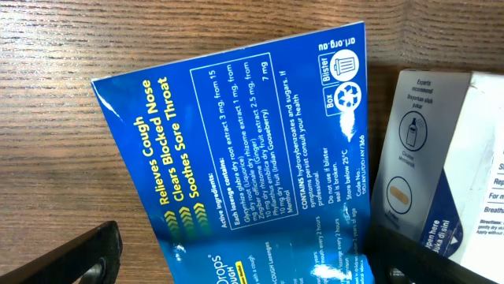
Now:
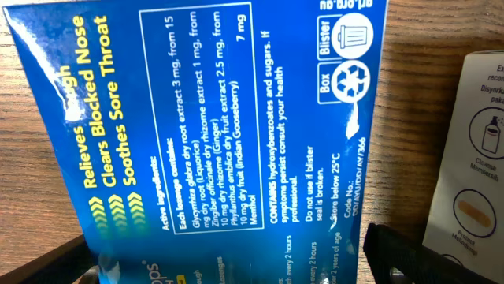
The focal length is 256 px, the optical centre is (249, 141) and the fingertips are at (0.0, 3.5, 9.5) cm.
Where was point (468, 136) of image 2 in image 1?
[398, 135]
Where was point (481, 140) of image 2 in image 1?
[406, 137]
